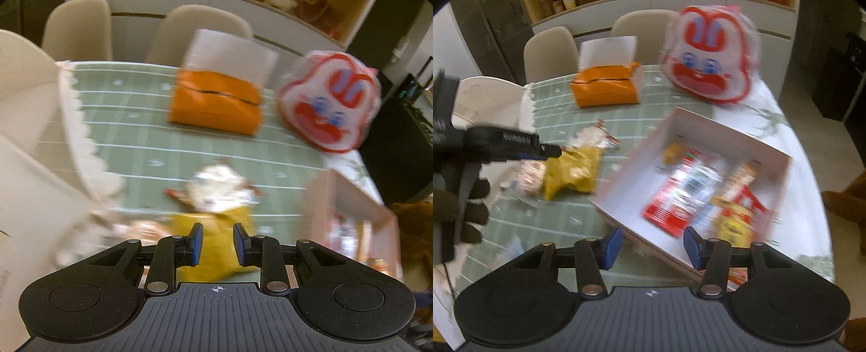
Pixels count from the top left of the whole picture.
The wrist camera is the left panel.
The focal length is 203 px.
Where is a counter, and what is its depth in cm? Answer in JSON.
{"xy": [151, 141], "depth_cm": 28.5}
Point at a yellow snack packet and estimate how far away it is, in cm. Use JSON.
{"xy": [214, 243], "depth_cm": 19.2}
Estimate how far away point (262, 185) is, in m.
0.299
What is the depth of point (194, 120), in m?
0.308
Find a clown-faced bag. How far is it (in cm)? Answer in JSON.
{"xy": [330, 100], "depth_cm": 31.4}
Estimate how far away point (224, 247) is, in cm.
19.4
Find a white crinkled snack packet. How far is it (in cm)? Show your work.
Pixel: (219, 190)
Opposite edges: (177, 197), (247, 181)
Size in the image = sqrt((247 - 177)^2 + (197 - 181)^2) = 72 px
Real size: about 9.4 cm
Depth = focal length * real size / size in the image = 203 * 9.4 / 72 = 26.5 cm
